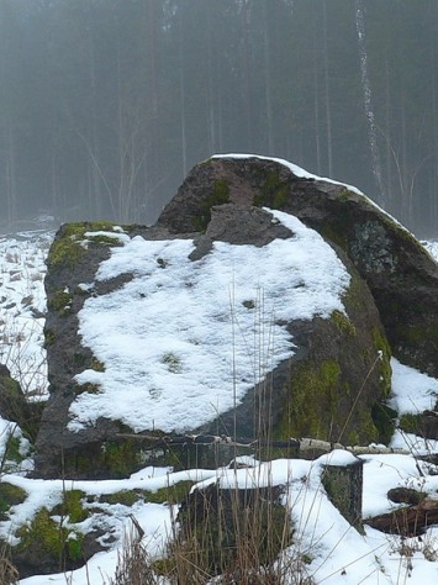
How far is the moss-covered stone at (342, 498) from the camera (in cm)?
292.6
